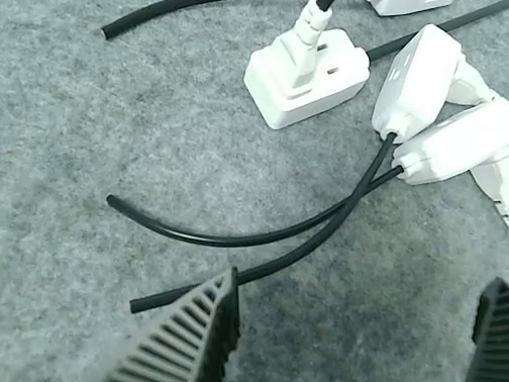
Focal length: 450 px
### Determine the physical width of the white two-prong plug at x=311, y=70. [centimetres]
about 5.2 cm

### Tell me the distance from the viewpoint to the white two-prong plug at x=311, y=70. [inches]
about 6.9 in

